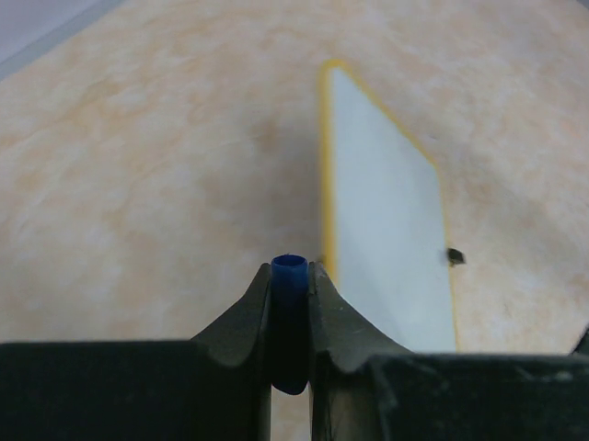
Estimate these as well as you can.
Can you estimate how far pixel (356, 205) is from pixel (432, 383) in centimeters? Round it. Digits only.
23
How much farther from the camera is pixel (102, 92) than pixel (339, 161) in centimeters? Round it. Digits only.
22
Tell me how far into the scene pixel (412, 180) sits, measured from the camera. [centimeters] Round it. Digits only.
39
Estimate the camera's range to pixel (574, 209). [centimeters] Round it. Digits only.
53
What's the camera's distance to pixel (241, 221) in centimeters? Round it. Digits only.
46
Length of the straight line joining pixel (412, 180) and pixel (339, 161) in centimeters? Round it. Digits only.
16
